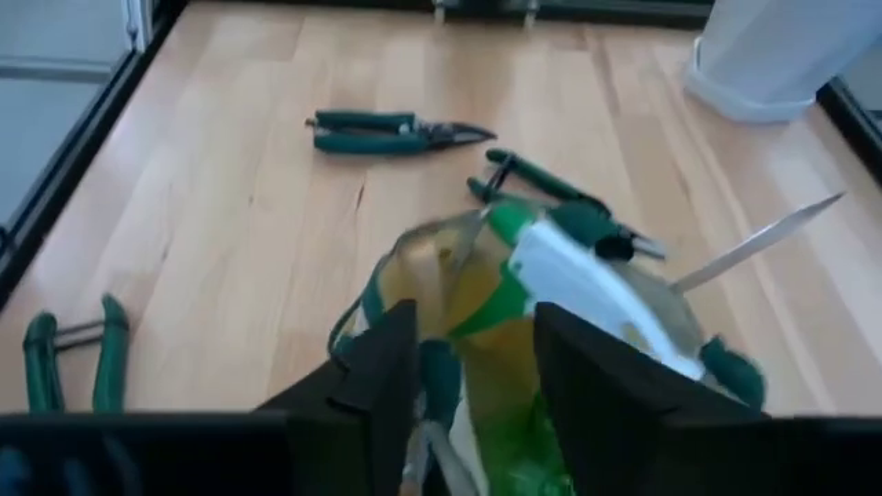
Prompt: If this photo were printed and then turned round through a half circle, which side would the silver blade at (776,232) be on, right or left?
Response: Left.

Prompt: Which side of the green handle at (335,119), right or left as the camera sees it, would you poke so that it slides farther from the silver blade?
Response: Right.

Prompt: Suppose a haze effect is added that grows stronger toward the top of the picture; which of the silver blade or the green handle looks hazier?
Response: The green handle.

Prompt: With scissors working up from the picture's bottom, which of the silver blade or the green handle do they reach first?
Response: The silver blade.

